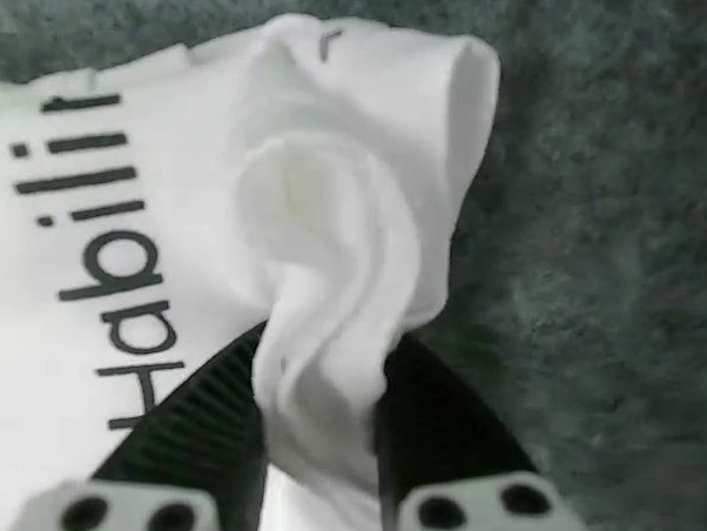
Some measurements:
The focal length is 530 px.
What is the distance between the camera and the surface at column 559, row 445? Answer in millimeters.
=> 126 mm
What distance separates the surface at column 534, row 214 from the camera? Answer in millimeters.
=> 100 mm
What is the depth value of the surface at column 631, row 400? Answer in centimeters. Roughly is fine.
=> 12 cm
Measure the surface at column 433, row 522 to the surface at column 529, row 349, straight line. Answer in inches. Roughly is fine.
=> 2 in
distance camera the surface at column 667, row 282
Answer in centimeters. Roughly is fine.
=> 10 cm
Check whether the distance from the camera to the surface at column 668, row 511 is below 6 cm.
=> No
